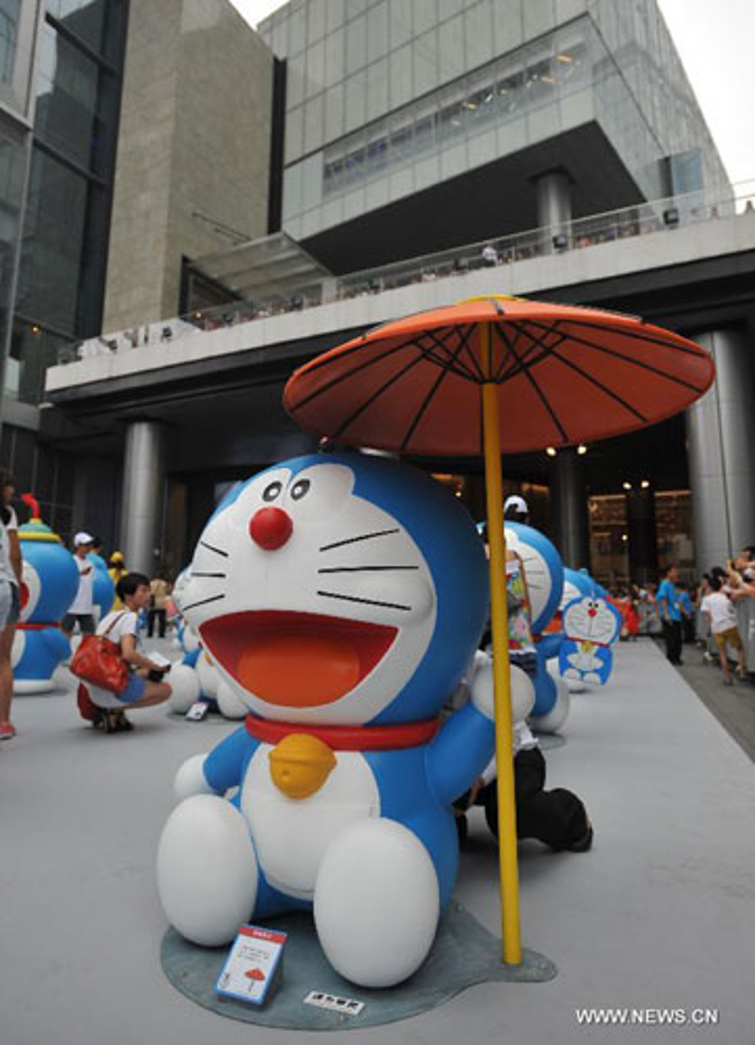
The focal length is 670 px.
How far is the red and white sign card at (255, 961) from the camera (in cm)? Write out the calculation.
Edge pixels: (261, 927), (241, 1003)
Physical span ≈ 21.2 cm
Apparent span = √((261 − 241)² + (1003 − 927)²) = 79 px
Depth = focal length × physical span / apparent span = 670 × 21.2 / 79 = 179.8 cm
